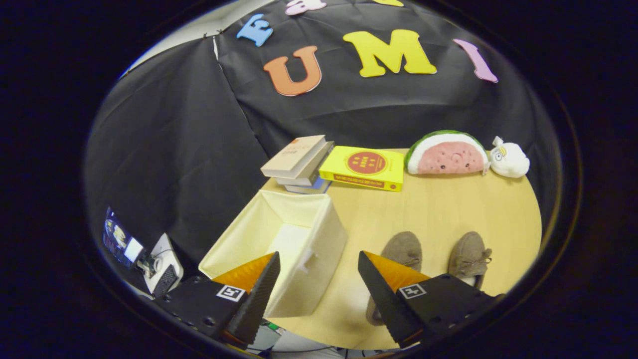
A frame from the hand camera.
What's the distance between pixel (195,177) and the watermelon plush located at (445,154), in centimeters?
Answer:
117.5 cm.
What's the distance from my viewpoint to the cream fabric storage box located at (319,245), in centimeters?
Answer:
23.5 cm.
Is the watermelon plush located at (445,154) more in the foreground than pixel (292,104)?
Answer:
Yes.
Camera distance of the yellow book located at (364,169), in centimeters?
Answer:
48.5 cm.
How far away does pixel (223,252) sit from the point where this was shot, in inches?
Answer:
10.1 in.
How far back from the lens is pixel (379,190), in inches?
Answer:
18.4 in.
